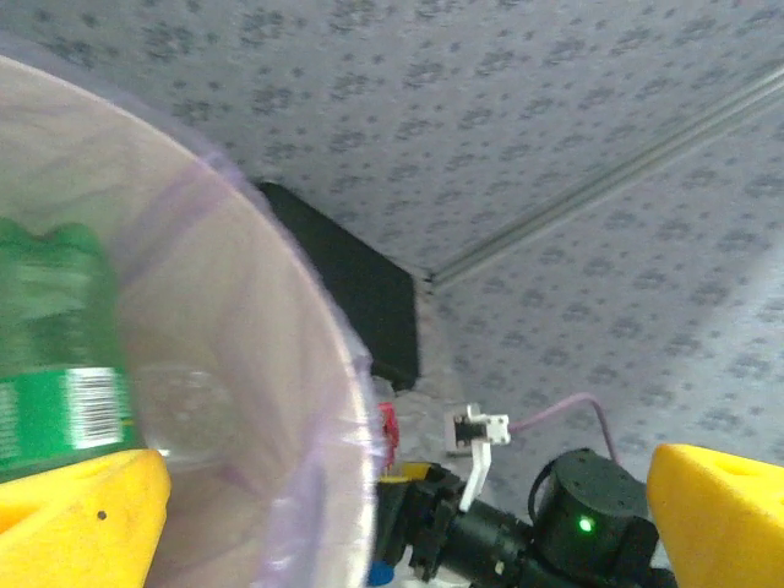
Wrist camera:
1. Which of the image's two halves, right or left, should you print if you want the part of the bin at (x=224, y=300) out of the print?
right
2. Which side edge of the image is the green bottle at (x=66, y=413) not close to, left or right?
right
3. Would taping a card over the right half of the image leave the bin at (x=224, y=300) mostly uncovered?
yes
